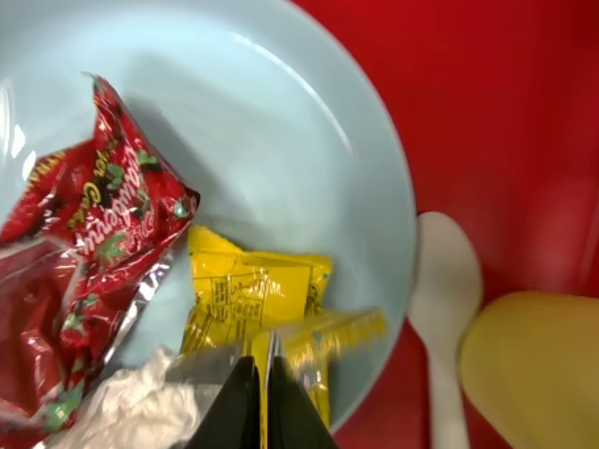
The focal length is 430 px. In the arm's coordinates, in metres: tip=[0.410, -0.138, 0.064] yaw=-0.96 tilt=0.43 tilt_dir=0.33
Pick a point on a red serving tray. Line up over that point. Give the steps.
Red serving tray: pixel (528, 77)
Spot straight below the gripper: (245, 319)
Offset right in the image ≈ 0.118 m
Offset up in the image ≈ 0.093 m
Image right, in the arm's axes = (cos(yaw), sin(yaw)) = (cos(-0.96), sin(-0.96)) = (0.574, -0.819)
Image up, in the arm's axes = (-sin(yaw), cos(yaw)) = (0.819, 0.574)
Move = offset right * image right + offset up * image up = 0.118 * (0.574, -0.819) + 0.093 * (0.819, 0.574) = (0.144, -0.043) m
Goal = tip + move = (0.410, -0.138) + (0.144, -0.043) = (0.554, -0.181) m
Length of the move = sqrt(0.144^2 + (-0.043)^2) = 0.150 m
Lined up before the move (within 0.02 m)? 0.150 >= 0.02, so no
